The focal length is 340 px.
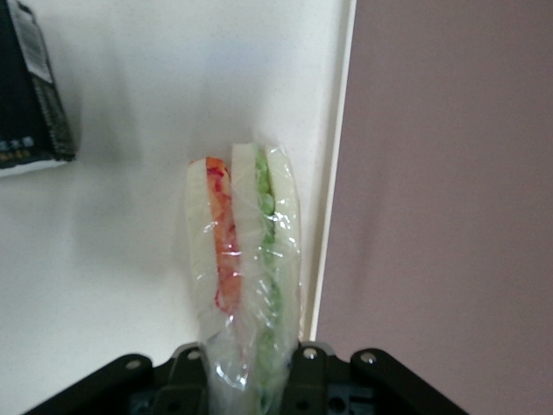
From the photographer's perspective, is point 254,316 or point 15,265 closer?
point 254,316

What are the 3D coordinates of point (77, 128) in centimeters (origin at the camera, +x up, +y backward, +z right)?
(4.1, -17.6, -10.4)

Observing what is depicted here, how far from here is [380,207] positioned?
20.7 centimetres

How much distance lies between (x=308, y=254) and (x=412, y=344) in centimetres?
9.6

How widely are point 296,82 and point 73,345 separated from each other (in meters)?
0.192

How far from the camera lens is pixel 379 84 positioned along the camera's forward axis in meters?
0.199

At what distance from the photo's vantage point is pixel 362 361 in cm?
10.4

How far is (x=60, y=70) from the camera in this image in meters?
0.172

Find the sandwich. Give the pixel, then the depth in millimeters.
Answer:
(242, 268), 133 millimeters

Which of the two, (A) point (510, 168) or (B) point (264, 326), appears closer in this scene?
(B) point (264, 326)

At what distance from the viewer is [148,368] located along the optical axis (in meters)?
0.104

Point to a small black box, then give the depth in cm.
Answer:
[30, 95], 14.6 cm

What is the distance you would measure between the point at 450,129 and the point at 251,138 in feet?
0.406

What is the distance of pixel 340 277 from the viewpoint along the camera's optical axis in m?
0.207

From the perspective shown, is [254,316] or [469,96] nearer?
[254,316]

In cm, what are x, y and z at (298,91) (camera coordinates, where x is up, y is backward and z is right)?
(6.6, -19.2, 1.2)

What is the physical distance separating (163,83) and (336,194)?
0.114 metres

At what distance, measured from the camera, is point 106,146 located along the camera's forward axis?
0.587 feet

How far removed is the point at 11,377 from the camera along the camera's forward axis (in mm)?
183
